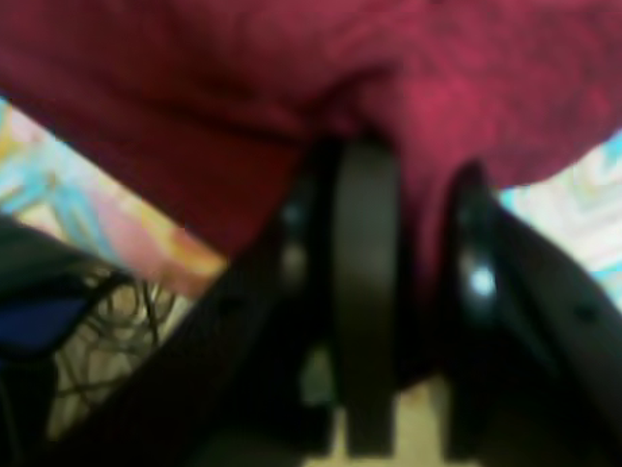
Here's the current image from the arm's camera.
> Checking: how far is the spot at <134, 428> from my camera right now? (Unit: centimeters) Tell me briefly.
The spot at <134, 428> is at a depth of 6.8 centimeters.
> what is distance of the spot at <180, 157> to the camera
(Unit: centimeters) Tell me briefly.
The z-distance from the camera to the spot at <180, 157> is 16.0 centimeters.
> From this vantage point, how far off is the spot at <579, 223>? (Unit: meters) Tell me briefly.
The range from the camera to the spot at <579, 223> is 0.162 meters.
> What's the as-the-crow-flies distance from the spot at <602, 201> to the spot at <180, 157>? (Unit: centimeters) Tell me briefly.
As the crow flies, the spot at <602, 201> to the spot at <180, 157> is 9.3 centimeters.
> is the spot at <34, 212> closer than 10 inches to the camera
Yep
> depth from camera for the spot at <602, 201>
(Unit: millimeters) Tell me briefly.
The camera is separated from the spot at <602, 201> by 160 millimeters.
